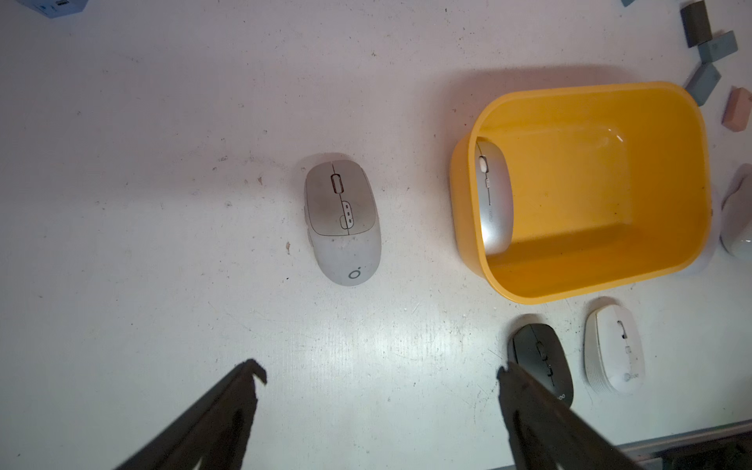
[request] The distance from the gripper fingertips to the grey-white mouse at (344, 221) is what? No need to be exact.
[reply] 0.14 m
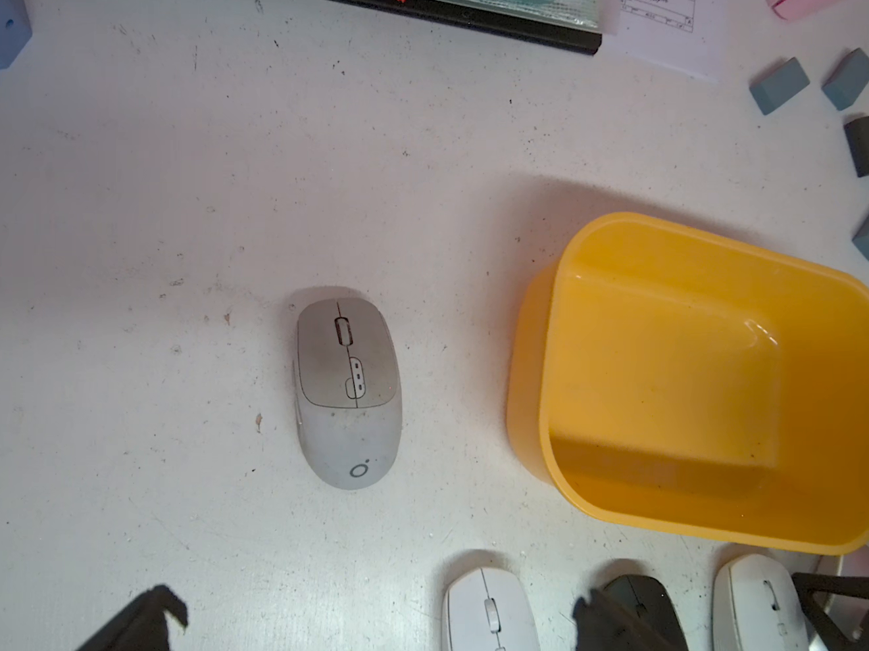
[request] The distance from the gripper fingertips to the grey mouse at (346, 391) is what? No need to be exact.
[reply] 0.16 m
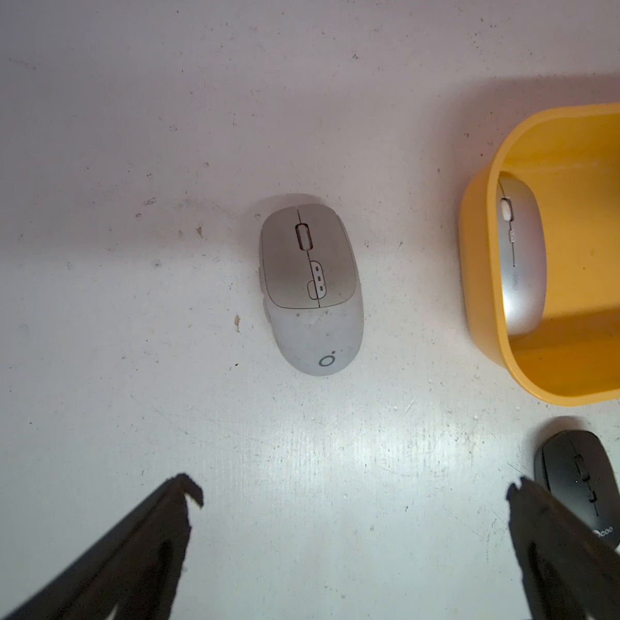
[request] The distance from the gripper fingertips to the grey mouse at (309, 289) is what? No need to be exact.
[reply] 0.13 m
